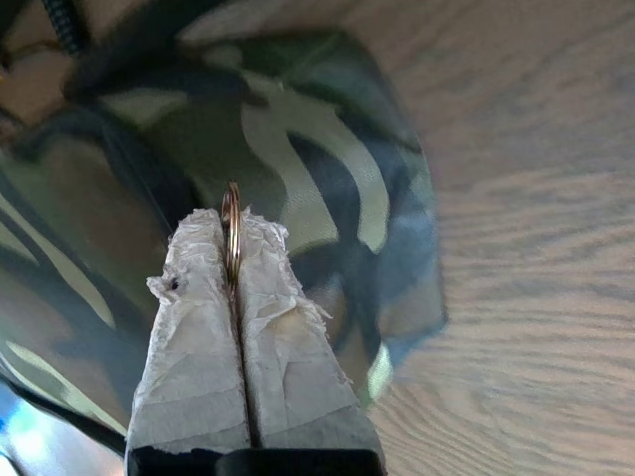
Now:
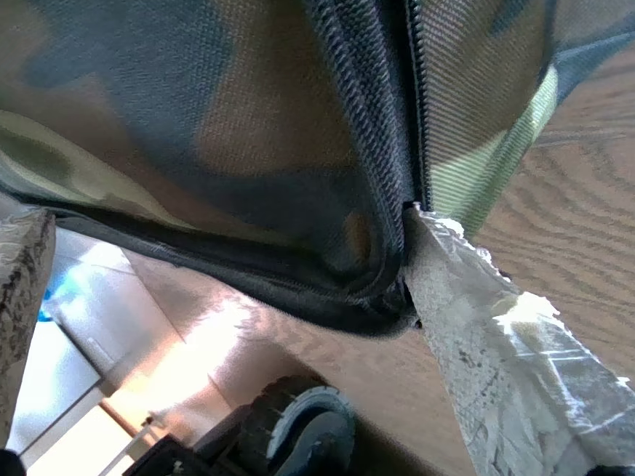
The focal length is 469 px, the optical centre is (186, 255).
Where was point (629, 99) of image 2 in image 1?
[442, 365]
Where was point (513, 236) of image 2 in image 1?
[395, 438]
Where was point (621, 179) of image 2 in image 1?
[450, 411]
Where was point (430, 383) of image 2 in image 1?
out of view
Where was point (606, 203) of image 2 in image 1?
[445, 425]
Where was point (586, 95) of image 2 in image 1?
[419, 357]
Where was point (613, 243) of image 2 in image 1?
[455, 452]
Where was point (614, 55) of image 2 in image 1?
[428, 339]
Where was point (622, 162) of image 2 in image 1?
[448, 401]
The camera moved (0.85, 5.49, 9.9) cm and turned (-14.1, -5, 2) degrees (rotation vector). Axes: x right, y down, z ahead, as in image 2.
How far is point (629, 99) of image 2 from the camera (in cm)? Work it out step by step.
Same point in image 1: (442, 365)
Lens distortion: too large to triangulate
Estimated depth ≈ 18.8 cm
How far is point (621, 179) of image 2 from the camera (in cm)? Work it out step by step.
Same point in image 1: (450, 411)
Lens distortion: too large to triangulate
Estimated depth ≈ 20.7 cm
